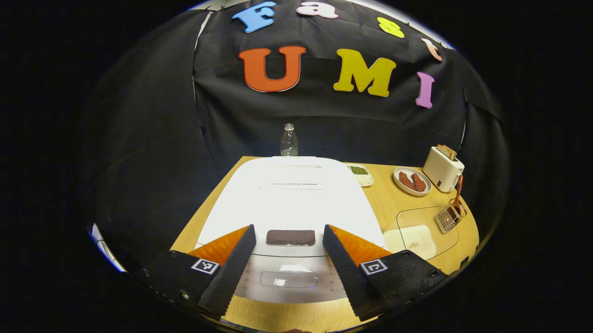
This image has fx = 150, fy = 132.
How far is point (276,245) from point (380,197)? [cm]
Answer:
Just about 40.8 centimeters.
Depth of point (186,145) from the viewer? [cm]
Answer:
Somewhere near 57.6 centimeters.
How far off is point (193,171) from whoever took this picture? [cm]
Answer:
Depth: 64.8 centimeters.
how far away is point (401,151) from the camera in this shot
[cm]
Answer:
The depth is 74.7 centimeters.
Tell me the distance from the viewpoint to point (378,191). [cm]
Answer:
45.5 centimeters.
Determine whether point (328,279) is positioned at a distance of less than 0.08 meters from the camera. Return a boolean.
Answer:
False
